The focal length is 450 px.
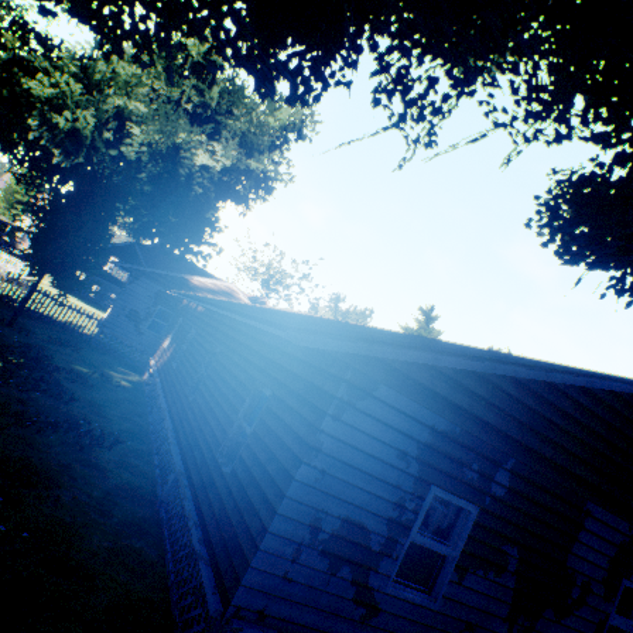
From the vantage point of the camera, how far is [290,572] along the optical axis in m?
6.04

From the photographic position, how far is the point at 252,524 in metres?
6.29

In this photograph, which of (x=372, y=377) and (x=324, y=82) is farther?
(x=324, y=82)

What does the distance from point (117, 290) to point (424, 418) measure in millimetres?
53744

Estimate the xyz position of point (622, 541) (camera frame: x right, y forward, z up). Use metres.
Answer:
(5.67, 8.56, -4.16)

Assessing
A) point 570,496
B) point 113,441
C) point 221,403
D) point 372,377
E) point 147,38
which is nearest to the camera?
point 147,38

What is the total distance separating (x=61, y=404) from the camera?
13.4 m

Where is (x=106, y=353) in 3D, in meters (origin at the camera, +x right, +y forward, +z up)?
(-11.24, 24.51, -1.97)

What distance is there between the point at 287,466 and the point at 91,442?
771 cm

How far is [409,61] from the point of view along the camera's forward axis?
524 cm

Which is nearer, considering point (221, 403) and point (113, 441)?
point (221, 403)

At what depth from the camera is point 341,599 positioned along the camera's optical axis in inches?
251

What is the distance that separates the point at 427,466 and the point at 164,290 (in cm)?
2019

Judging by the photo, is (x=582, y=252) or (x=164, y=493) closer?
(x=164, y=493)

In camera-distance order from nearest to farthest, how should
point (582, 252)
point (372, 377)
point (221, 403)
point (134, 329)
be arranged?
point (372, 377) < point (221, 403) < point (582, 252) < point (134, 329)

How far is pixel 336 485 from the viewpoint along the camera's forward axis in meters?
6.20

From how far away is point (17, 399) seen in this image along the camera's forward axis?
39.6ft

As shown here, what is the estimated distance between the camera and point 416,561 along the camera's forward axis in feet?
42.3

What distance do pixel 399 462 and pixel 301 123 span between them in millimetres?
43191

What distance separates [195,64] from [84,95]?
9894 millimetres

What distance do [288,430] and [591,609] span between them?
260 inches

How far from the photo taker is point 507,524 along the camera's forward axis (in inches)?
293

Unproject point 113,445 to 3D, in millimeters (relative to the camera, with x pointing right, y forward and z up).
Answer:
(-5458, 12449, -3460)
